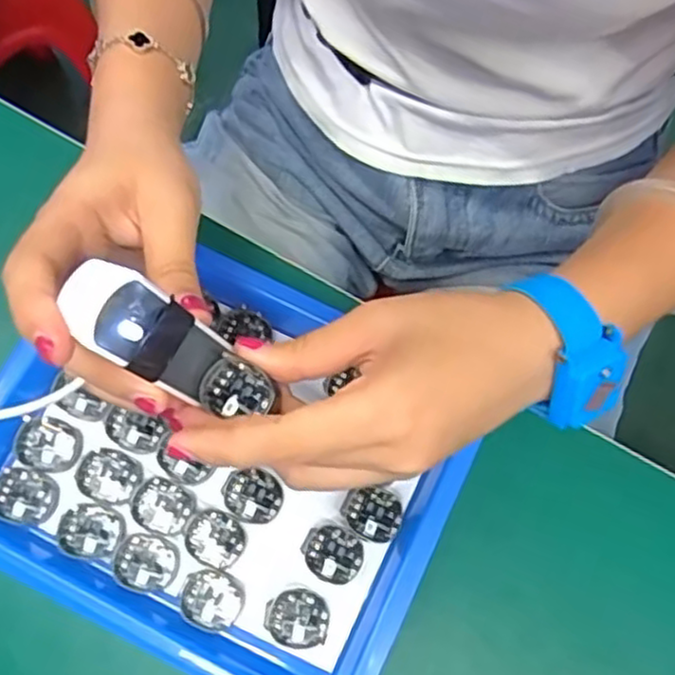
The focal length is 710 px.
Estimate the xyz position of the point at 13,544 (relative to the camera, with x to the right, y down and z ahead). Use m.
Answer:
(-0.151, 0.096, 0.333)

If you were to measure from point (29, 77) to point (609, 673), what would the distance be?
1229mm

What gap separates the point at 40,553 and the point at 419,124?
0.303 meters

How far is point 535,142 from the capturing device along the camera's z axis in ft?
1.351

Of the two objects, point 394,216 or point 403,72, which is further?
point 394,216

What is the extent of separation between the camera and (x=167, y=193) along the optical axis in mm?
282

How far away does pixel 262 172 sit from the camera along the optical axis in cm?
49.9

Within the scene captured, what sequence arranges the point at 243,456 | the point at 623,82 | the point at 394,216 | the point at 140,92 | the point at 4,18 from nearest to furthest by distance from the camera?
the point at 243,456, the point at 140,92, the point at 623,82, the point at 394,216, the point at 4,18

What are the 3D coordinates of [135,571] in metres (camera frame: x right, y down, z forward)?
(-0.093, 0.107, 0.327)

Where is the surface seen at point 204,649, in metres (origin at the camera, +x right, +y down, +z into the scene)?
(-0.061, 0.143, 0.327)

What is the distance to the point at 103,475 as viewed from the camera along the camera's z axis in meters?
0.341

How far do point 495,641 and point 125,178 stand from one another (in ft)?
0.868

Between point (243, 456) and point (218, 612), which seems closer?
point (243, 456)

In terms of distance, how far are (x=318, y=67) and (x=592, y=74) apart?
0.165 m

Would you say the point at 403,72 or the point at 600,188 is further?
the point at 600,188

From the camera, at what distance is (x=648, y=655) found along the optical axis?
34.3 centimetres

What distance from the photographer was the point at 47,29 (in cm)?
84.1

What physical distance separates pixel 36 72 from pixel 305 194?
92.4 cm

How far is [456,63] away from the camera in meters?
0.378

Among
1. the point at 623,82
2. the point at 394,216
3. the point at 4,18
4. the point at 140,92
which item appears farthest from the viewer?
the point at 4,18

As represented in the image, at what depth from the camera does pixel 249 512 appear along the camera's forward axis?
33.8 cm

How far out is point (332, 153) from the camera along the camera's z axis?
0.470 m

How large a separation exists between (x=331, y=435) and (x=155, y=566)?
0.146 m
